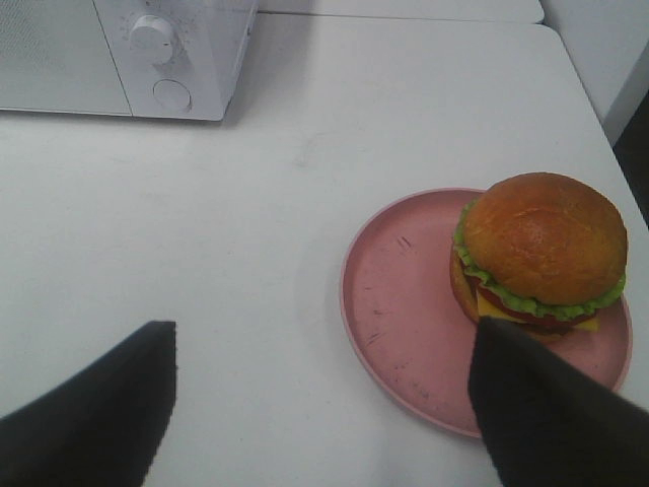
Prompt: What's the spatial distance between the burger @ <543, 249> and the microwave @ <123, 52>, in mm? Just the number.
Response: 389

Prompt: Who is nearer to the camera, the burger @ <543, 249> or the pink plate @ <395, 294>?
Response: burger

Prompt: Tell me the distance from the viewpoint to the surface at <385, 194>. In mm, please. Just the number.
Response: 475

Prompt: Please report the distance between the lens and the surface at <307, 98>. In mm, please. Just the number.
Response: 567

